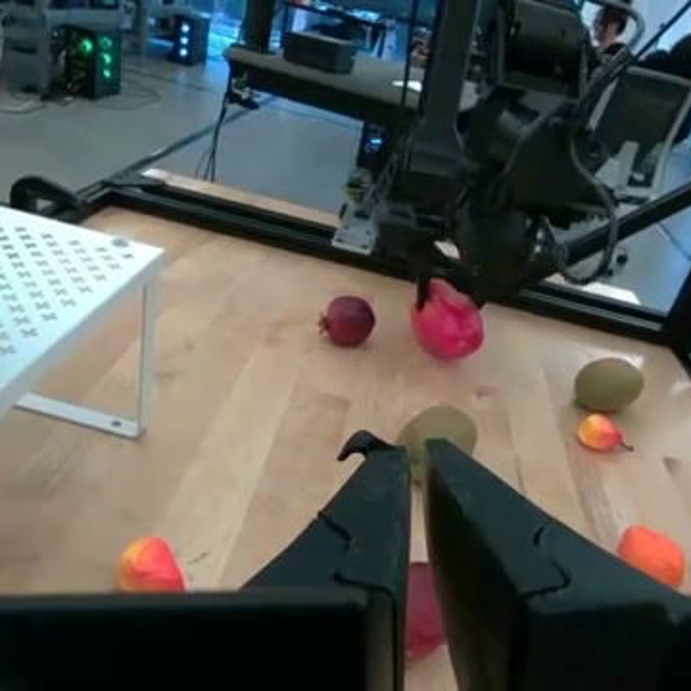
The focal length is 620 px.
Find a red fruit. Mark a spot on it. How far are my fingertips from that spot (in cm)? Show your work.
Where the fingertips would meet: at (411, 460), depth ≈ 11.0 cm
Red fruit: at (346, 319), depth ≈ 58.2 cm
Ahead = object depth − fingertip depth = 58.2 − 11.0 = 47.2 cm
Right of the fingertips ≈ -1.7 cm
Down from the fingertips ≈ -4.9 cm
Straight-line distance = √(ahead² + right² + down²) = √(47.2² + (-1.7)² + (-4.9)²) = 47.5 cm
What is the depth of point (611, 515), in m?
0.465
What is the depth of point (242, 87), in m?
1.236
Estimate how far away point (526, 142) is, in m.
0.461
